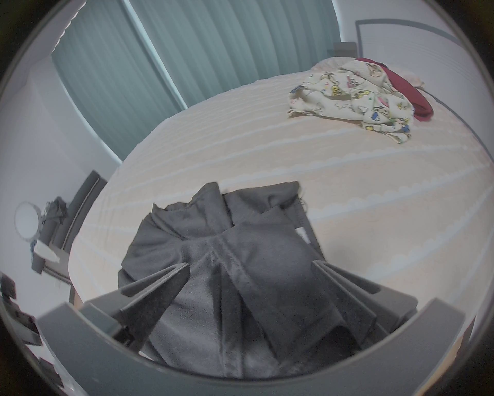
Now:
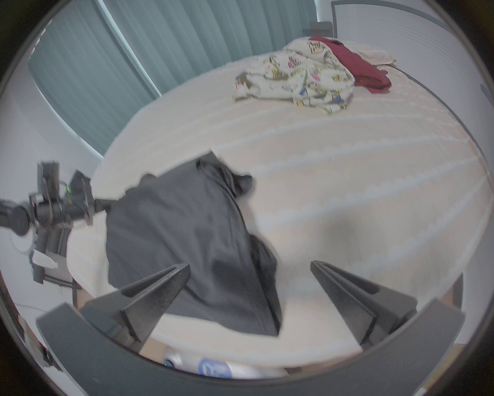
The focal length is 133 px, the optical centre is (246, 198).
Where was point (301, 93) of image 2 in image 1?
[373, 118]
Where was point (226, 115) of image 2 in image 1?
[286, 130]
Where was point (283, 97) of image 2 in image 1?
[350, 118]
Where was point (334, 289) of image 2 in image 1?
on the gripper
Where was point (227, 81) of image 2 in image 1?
[267, 96]
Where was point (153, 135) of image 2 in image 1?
[185, 145]
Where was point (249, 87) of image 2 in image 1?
[306, 103]
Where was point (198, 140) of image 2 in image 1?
[256, 156]
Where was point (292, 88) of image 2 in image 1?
[363, 111]
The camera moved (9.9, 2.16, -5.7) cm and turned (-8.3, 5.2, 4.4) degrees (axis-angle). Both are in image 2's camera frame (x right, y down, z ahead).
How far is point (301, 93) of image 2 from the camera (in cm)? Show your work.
Same point in image 1: (373, 118)
Lens distortion: too large to triangulate
Depth by eye ≈ 21.9 cm
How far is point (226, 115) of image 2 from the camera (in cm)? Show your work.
Same point in image 1: (286, 130)
Lens distortion: too large to triangulate
Depth by eye ≈ 29.9 cm
